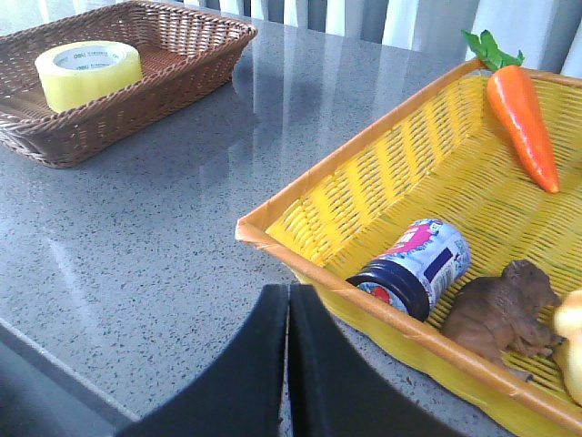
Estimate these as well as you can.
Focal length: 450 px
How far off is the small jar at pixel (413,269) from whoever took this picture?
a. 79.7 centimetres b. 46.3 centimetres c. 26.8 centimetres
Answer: c
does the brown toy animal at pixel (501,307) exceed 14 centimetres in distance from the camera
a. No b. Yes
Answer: b
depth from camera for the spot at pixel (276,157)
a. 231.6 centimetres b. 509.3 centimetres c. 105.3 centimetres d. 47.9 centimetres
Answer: d
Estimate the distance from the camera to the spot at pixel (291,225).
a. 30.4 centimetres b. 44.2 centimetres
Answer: a
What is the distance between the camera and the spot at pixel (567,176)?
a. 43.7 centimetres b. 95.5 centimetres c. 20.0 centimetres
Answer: a
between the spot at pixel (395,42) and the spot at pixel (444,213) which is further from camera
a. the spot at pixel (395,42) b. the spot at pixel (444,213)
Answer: a
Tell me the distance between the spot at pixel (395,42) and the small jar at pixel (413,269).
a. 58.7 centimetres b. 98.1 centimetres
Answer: a
